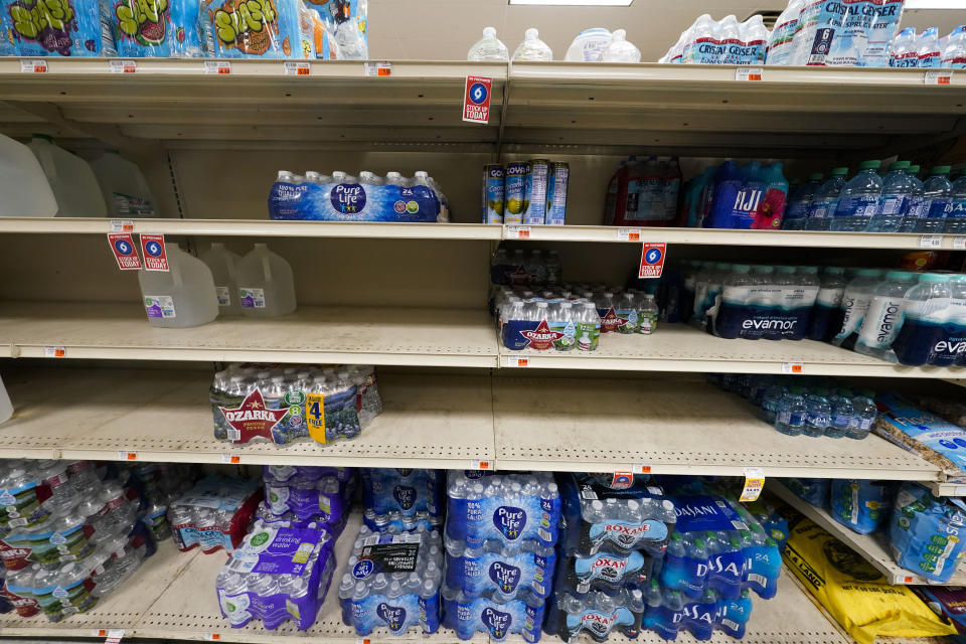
measured depth of the case of bottled water near 357,198	0.82m
camera-nearest of the clear plastic bottle near 265,283 and the point at 498,501	the point at 498,501
depth to the white plastic jug near 68,180	1.02m
the gallon water jug near 179,292 camera distance	0.95m
sensor-to-plastic water bottle near 884,316 distance	0.83m
